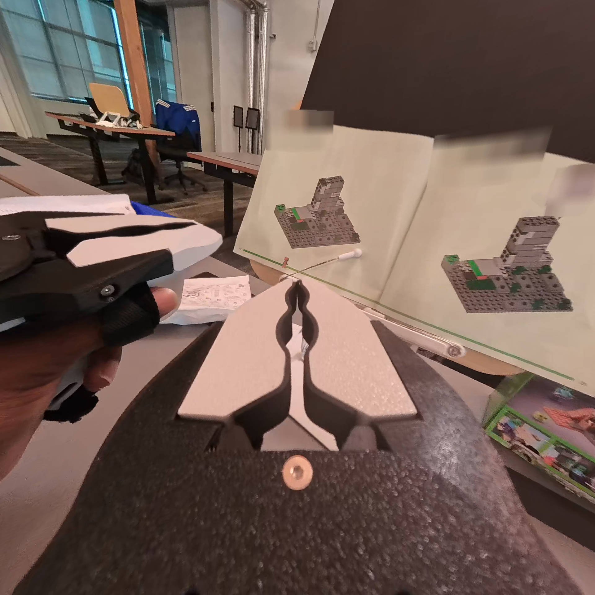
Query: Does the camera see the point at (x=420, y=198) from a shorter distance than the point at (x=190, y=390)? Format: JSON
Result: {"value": false}
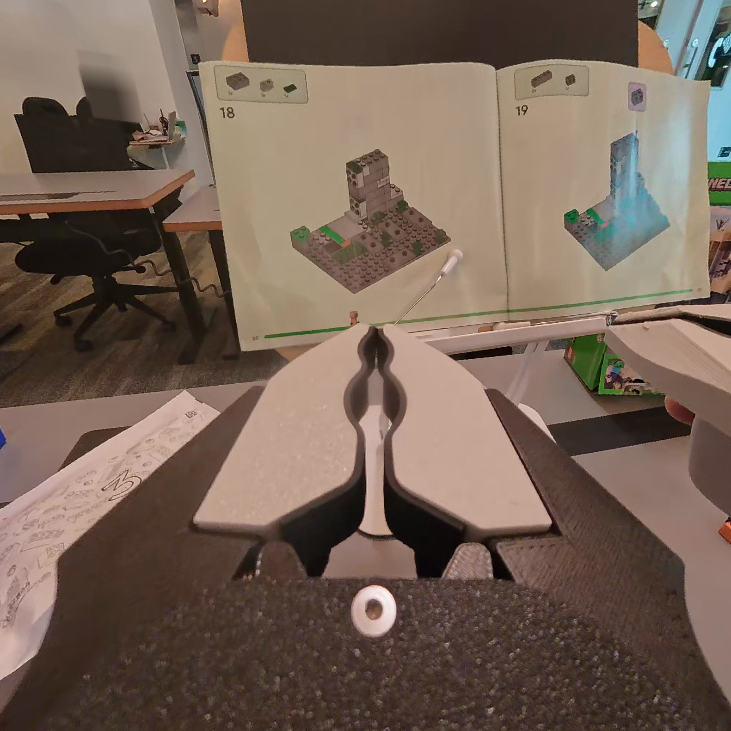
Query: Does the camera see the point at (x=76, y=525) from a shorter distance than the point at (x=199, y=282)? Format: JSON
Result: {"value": true}
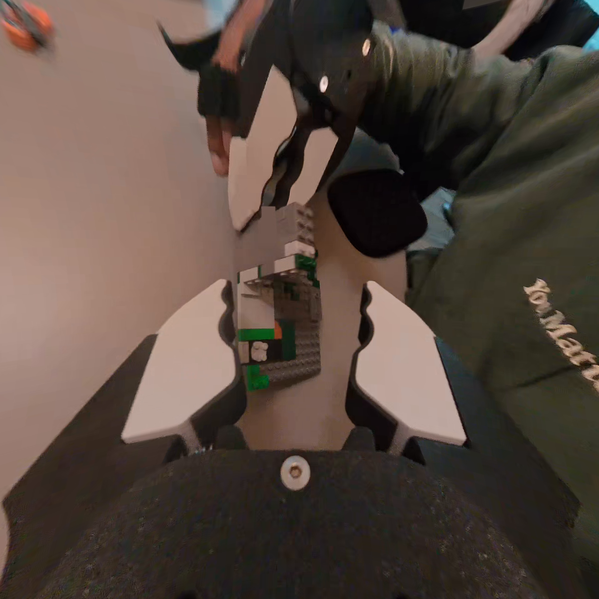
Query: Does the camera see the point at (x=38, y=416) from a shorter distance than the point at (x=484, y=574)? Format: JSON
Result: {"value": false}
